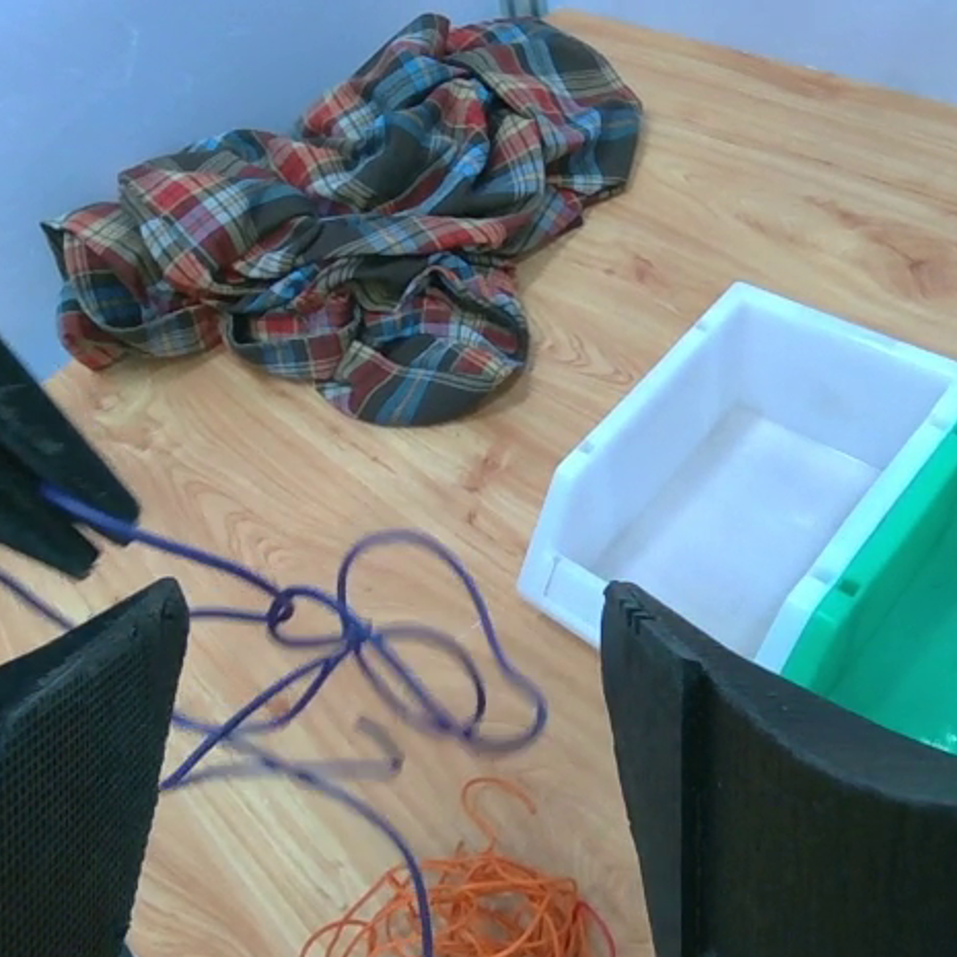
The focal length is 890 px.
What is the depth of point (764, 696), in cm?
9.4
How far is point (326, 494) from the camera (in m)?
0.52
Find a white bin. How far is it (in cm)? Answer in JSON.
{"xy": [731, 482], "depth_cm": 45.6}
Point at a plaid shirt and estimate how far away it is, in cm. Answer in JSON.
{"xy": [313, 247], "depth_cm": 54.5}
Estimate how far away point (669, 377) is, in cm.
40.8
